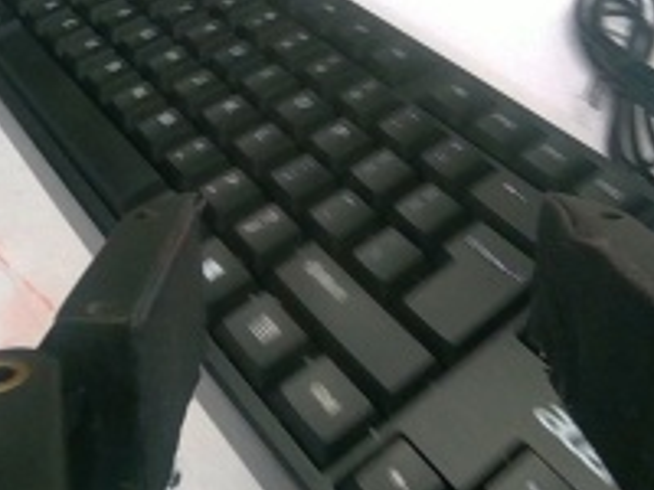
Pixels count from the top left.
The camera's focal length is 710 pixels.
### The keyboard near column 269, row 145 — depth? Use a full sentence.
The keyboard near column 269, row 145 is at a depth of 21.4 cm.

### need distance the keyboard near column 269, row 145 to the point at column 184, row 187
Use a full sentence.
The distance from the keyboard near column 269, row 145 to the point at column 184, row 187 is 2.9 cm.

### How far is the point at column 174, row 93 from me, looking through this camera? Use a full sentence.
The distance between the lens and the point at column 174, row 93 is 23.5 cm.

